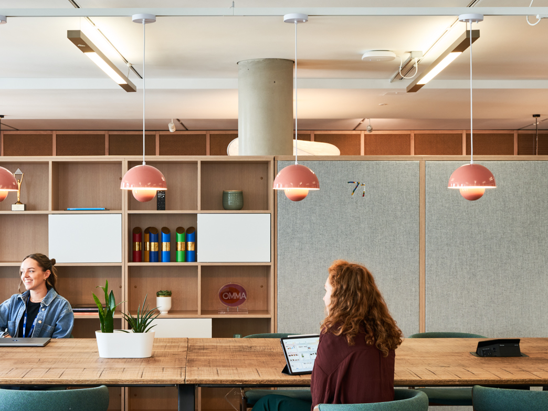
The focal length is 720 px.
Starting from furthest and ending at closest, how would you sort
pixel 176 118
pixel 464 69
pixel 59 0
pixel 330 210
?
pixel 176 118, pixel 464 69, pixel 330 210, pixel 59 0

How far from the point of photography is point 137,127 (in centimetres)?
1173

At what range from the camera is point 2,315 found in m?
4.62

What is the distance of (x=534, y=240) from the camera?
6007 millimetres

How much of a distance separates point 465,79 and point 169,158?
3524 millimetres

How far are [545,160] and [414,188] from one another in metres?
1.08

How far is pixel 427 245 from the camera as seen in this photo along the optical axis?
19.6ft

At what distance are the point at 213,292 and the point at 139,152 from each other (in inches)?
263

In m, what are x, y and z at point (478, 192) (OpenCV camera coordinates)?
(1.26, -0.08, 4.61)

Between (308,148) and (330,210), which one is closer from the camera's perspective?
(330,210)

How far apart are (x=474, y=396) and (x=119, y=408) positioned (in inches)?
116

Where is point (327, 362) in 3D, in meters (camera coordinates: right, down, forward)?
(0.23, 0.68, 3.13)

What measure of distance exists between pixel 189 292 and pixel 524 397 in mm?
3389

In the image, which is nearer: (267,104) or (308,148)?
(267,104)

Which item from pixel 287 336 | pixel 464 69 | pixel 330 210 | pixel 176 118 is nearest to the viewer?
pixel 287 336

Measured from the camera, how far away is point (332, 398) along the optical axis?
312cm

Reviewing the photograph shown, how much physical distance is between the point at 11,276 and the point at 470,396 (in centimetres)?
382

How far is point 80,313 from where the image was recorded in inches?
221

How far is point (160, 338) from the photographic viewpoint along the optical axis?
4476mm

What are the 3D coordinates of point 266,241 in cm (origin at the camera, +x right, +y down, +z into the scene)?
(-7, 30, 593)

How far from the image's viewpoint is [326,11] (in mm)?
4146

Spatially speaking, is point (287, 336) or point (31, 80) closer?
point (287, 336)

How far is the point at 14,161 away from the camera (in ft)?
19.3
